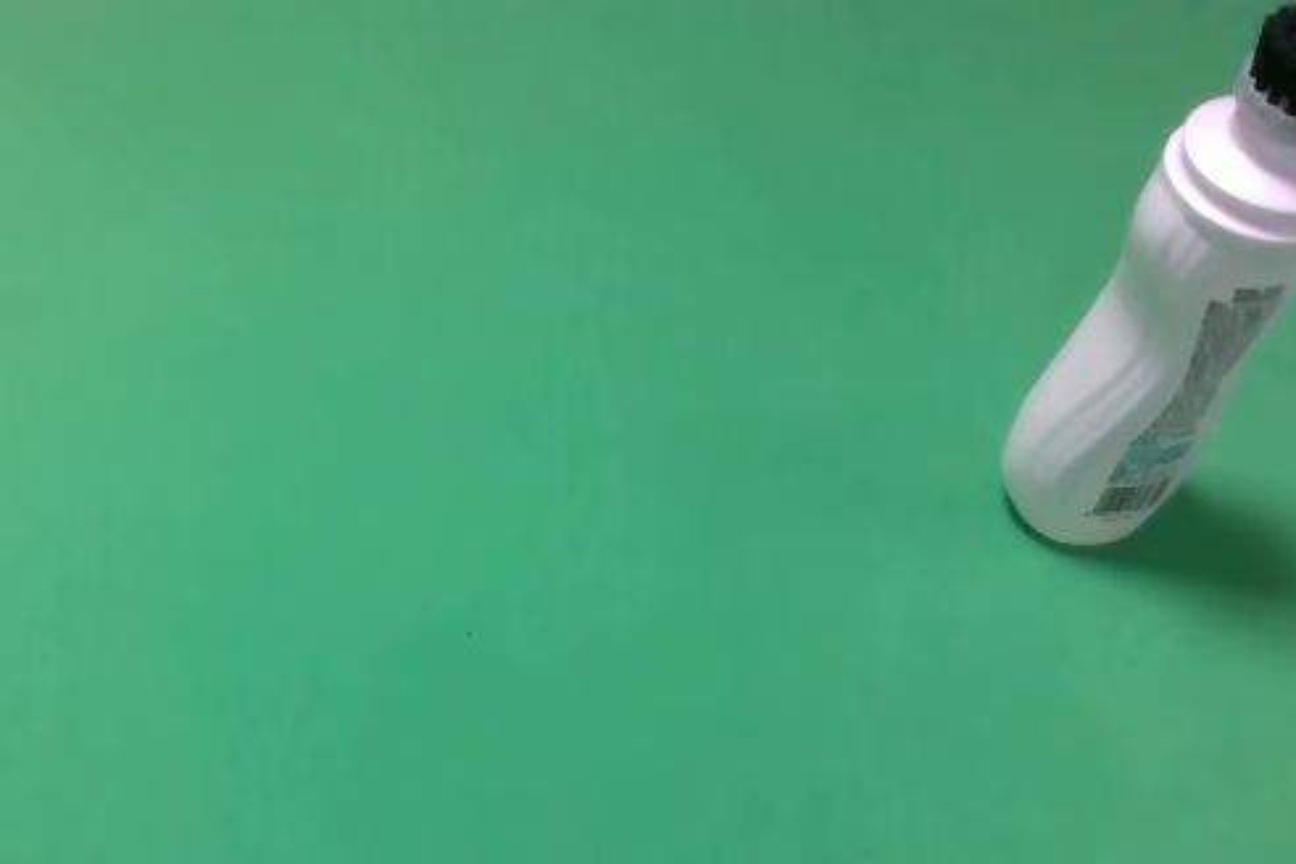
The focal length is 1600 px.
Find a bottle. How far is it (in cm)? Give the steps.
Pixel: (1168, 330)
Opposite edges: (1128, 230), (1273, 322)
Size in pixels = √((1273 - 1128)² + (322 - 230)²) = 172 px
Actual size ≈ 3.7 cm
Depth = focal length × actual size / size in pixels = 1600 × 3.7 / 172 = 34.4 cm
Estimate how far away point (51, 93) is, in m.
0.499
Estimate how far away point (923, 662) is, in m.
0.407
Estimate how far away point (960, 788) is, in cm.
38.9
